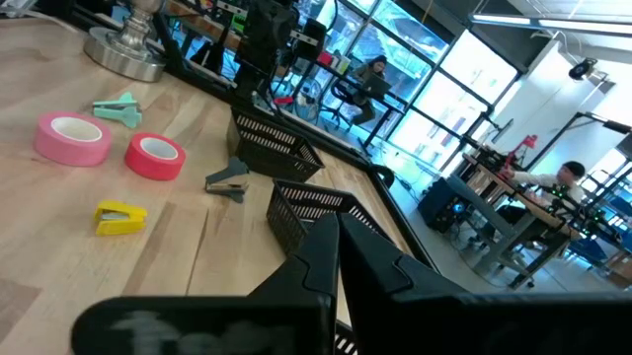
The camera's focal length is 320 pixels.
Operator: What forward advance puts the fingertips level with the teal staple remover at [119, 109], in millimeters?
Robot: 319 millimeters.
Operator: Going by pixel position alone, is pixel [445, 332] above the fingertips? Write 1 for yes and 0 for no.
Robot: 0.
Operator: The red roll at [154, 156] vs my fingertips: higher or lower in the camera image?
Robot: Higher.
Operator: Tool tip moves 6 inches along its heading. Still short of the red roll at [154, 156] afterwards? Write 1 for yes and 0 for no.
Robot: 1
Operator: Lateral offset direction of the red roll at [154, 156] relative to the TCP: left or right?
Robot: Left.
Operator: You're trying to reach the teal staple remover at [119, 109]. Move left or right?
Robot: Left.
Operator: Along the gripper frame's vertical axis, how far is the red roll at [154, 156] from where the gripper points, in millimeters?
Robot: 47 millimeters down.
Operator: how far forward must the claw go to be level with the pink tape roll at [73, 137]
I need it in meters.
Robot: 0.204 meters.
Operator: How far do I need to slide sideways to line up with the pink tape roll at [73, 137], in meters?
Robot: 0.242 meters to the left.
